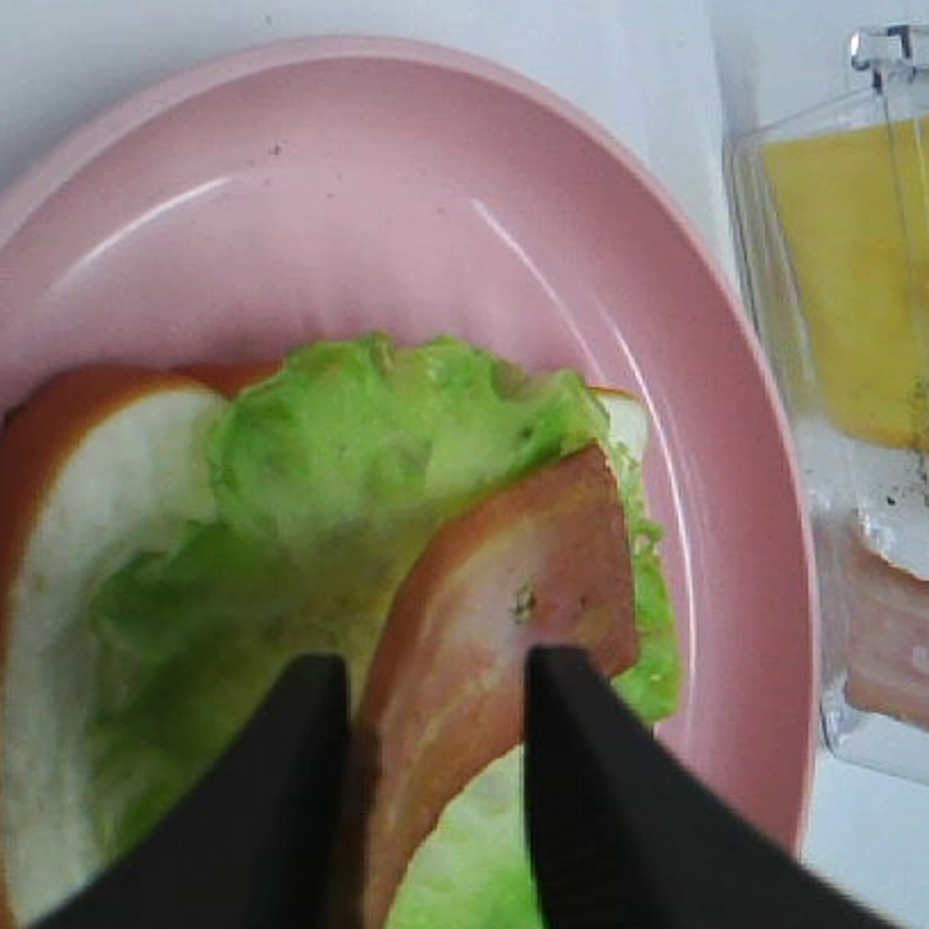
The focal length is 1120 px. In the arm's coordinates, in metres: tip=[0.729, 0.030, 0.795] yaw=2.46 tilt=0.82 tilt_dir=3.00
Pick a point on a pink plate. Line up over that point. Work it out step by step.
Pink plate: pixel (338, 187)
Where the gripper would land: (232, 678)
Gap right in the image ≈ 0.037 m
Gap up in the image ≈ 0.075 m
Image right, in the arm's axes = (cos(yaw), sin(yaw)) = (cos(2.46), sin(2.46)) = (-0.777, 0.630)
Image up, in the arm's axes = (-sin(yaw), cos(yaw)) = (-0.630, -0.777)
Move = gap right × image right + gap up × image up = 0.037 × (-0.777, 0.630) + 0.075 × (-0.630, -0.777) = (-0.076, -0.035) m
Target = tip + move = (0.729, 0.030) + (-0.076, -0.035) = (0.653, -0.005) m
Distance to move = √((-0.076)² + (-0.035)²) = 0.084 m
Lined up to begin with (within 0.02 m)? 0.084 ≥ 0.02, so no
